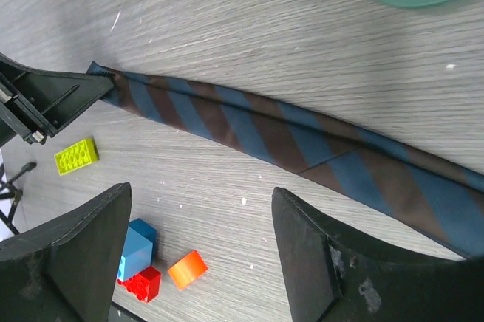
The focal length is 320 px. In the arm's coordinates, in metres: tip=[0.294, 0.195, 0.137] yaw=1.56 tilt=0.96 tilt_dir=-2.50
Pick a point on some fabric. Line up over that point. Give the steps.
Fabric: pixel (455, 204)
Spot straight below the gripper: (298, 160)
Error right in the image ≈ 0.092 m
Error up in the image ≈ -0.016 m
Image right, in the arm's axes = (cos(yaw), sin(yaw)) = (cos(1.56), sin(1.56)) = (0.011, 1.000)
Image up, in the arm's axes = (-sin(yaw), cos(yaw)) = (-1.000, 0.011)
Move = error right × image right + error up × image up = 0.092 × (0.011, 1.000) + (-0.016) × (-1.000, 0.011) = (0.017, 0.092) m
New position = tip + move = (0.294, 0.195) + (0.017, 0.092) = (0.311, 0.287) m
Distance to move = √(0.017² + 0.092²) = 0.094 m
Lined up already (within 0.02 m)? 0.094 ≥ 0.02, so no
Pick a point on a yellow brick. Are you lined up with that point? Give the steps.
Yellow brick: pixel (78, 155)
Spot straight below the gripper: (298, 160)
Error right in the image ≈ -0.312 m
Error up in the image ≈ -0.034 m
Image right, in the arm's axes = (cos(yaw), sin(yaw)) = (cos(1.56), sin(1.56)) = (0.011, 1.000)
Image up, in the arm's axes = (-sin(yaw), cos(yaw)) = (-1.000, 0.011)
Move = error right × image right + error up × image up = -0.312 × (0.011, 1.000) + (-0.034) × (-1.000, 0.011) = (0.031, -0.312) m
New position = tip + move = (0.294, 0.195) + (0.031, -0.312) = (0.325, -0.117) m
Distance to move = √(0.031² + (-0.312)²) = 0.314 m
Lined up (within 0.02 m)? 0.314 ≥ 0.02, so no
